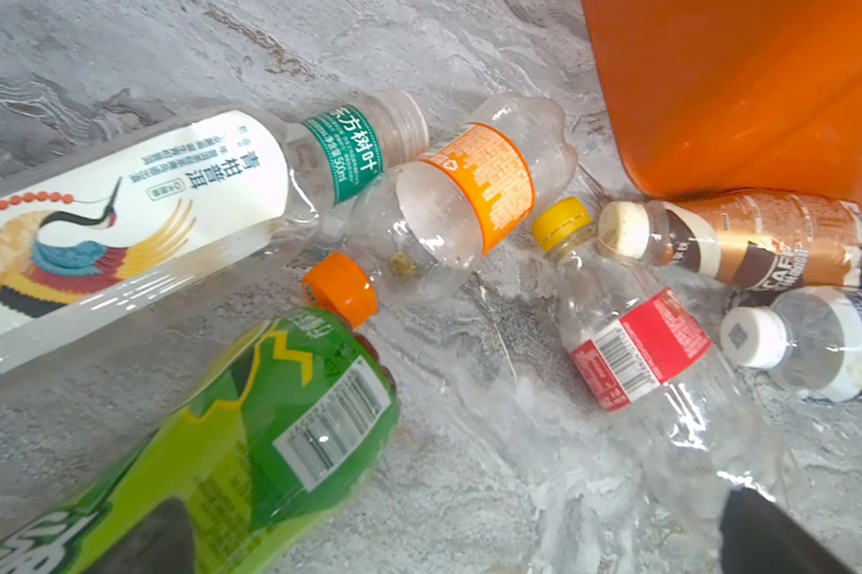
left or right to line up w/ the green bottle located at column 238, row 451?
left

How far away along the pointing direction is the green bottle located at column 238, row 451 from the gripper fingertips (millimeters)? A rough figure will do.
~56mm

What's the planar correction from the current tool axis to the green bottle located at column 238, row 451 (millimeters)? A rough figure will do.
left: 65mm, down: 45mm

